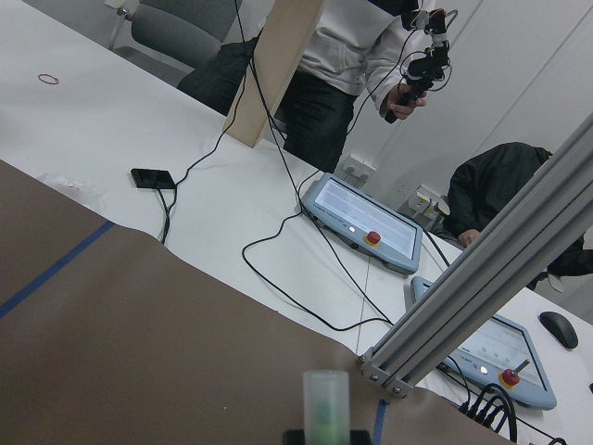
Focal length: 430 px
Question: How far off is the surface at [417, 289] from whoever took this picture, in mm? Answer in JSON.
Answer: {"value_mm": 909}

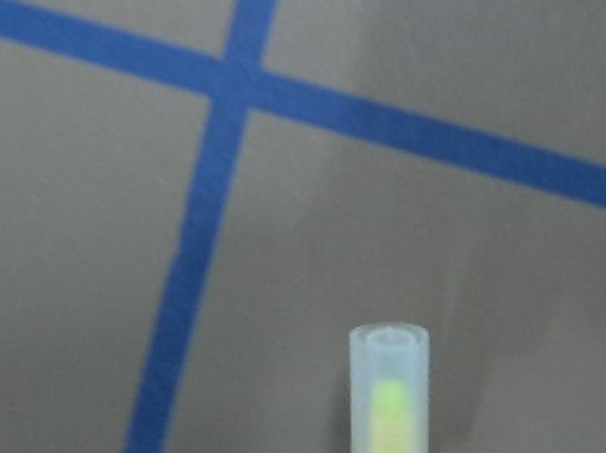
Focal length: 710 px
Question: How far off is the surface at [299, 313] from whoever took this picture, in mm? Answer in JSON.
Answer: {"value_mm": 186}

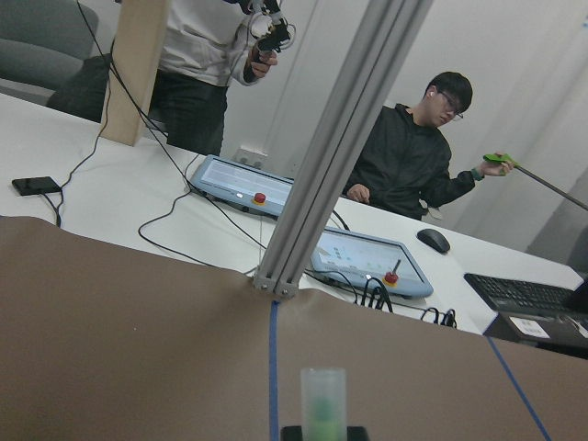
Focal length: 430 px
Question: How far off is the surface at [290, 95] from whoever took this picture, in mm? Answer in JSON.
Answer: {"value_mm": 2404}

